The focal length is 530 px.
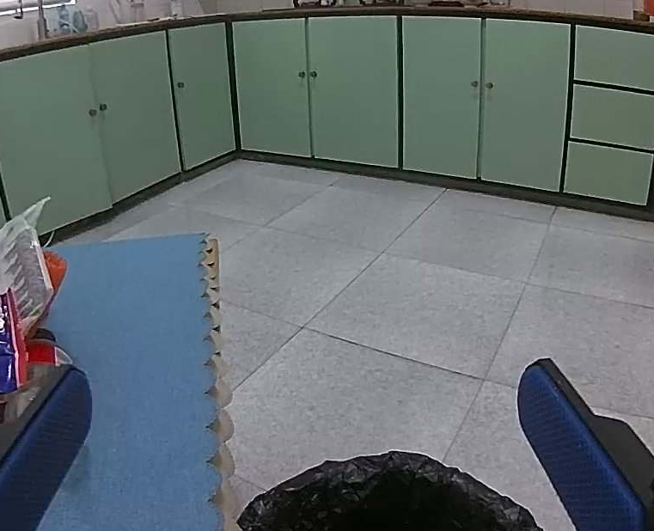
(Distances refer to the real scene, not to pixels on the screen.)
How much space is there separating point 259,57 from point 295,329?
1.622 metres

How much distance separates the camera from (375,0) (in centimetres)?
229.4

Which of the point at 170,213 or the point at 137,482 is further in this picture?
the point at 170,213

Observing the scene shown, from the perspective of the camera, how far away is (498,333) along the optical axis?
133.3 centimetres

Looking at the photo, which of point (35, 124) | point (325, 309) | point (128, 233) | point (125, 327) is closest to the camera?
point (125, 327)

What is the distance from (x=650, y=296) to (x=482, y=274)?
21.81 inches

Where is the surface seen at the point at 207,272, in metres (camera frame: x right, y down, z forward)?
(-0.137, 0.009, 0.597)

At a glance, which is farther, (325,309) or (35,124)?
(35,124)

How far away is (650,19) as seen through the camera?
1627 mm

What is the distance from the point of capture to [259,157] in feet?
9.152

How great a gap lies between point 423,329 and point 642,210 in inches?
47.27

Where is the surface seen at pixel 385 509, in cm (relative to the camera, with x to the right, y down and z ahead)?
(7.2, 29.7, 59.2)

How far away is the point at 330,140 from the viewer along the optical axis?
247.4cm

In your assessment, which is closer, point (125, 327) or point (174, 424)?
point (174, 424)

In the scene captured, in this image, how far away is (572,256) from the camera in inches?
66.05

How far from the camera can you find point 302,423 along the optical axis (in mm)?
1084

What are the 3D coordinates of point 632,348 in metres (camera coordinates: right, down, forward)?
(0.800, 0.234, 1.209)

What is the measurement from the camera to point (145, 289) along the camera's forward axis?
0.565m

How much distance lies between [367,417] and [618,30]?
1639mm

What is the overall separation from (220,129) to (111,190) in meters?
0.739

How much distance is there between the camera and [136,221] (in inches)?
82.80

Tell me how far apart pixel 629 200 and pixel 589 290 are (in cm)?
67.2

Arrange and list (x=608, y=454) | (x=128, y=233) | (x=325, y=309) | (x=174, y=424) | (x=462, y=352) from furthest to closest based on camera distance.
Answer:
1. (x=128, y=233)
2. (x=325, y=309)
3. (x=462, y=352)
4. (x=174, y=424)
5. (x=608, y=454)
